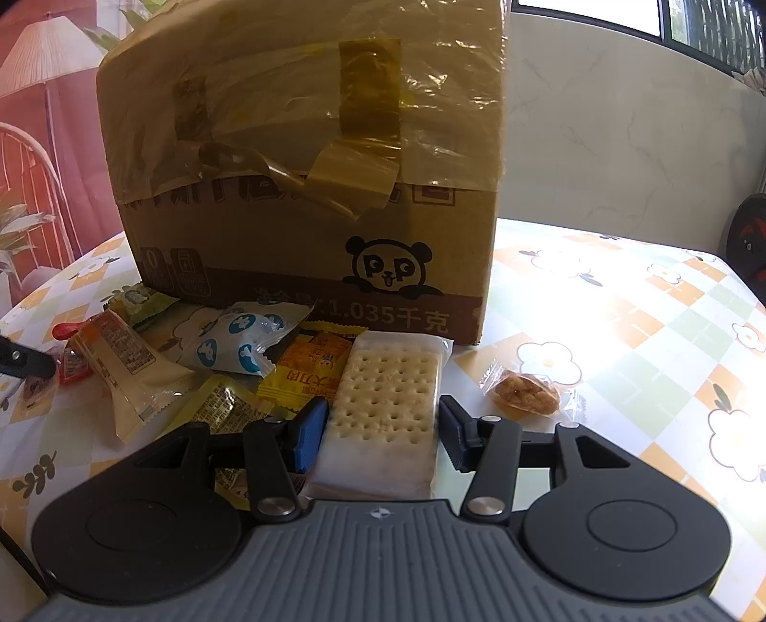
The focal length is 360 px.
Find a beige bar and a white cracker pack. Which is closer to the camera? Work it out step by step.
Beige bar: pixel (125, 364), depth ≈ 16.3 cm
White cracker pack: pixel (388, 397), depth ≈ 12.9 cm
Comparison: 12.9 < 16.3
Closer to the camera: white cracker pack
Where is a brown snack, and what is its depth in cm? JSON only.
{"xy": [527, 393], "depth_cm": 15.7}
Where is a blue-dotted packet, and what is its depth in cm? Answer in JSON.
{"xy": [240, 340], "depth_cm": 17.5}
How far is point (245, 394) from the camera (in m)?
0.170
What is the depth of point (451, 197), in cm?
15.7
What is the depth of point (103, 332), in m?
0.186
